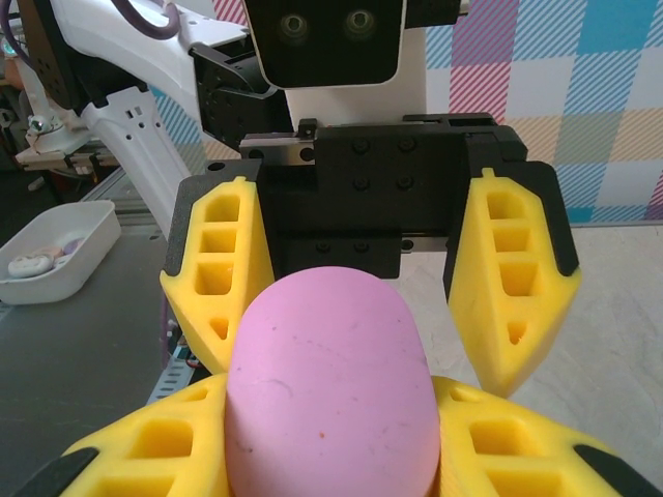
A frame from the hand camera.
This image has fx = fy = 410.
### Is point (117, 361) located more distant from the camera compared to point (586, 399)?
yes

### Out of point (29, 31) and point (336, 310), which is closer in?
point (336, 310)

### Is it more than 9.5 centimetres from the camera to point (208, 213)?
yes

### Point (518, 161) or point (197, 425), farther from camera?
point (518, 161)

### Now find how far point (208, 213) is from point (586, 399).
46.9 centimetres

